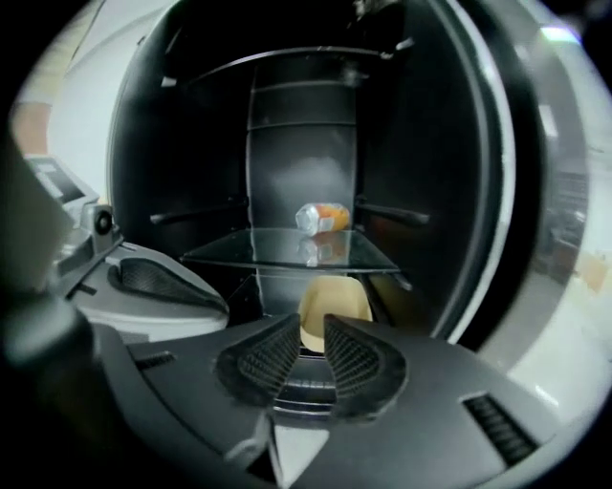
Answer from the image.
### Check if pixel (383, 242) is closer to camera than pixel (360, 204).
yes

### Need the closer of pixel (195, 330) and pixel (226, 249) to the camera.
pixel (195, 330)

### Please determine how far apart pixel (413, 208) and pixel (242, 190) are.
approx. 14.3 inches

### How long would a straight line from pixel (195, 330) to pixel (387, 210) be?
approx. 8.9 inches

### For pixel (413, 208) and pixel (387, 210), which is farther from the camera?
pixel (387, 210)

